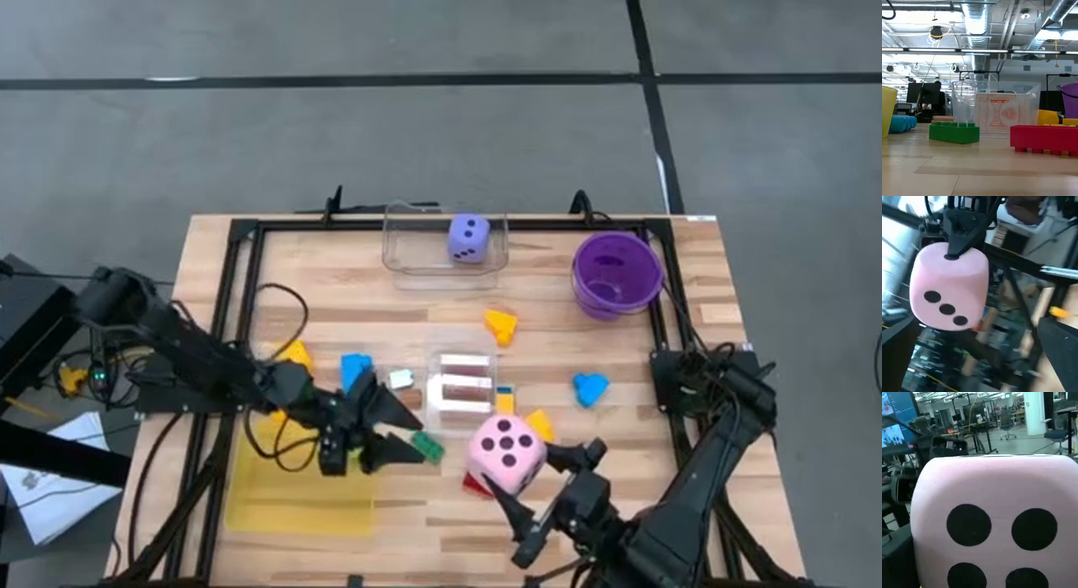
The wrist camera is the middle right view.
1. In terms of distance to the camera, which is greater: point (883,226) or the pink die at pixel (948,285)?
Point (883,226) is more distant.
2. depth from camera for point (1021,232)
A rough figure will do.
Looks like 3.6m.
3. Estimate depth: point (894,252). A rough figure will do.
About 3.7m from the camera.
4. How far does point (893,244) lie from the point of view of this shot? A rough figure will do.
The depth is 3.6m.
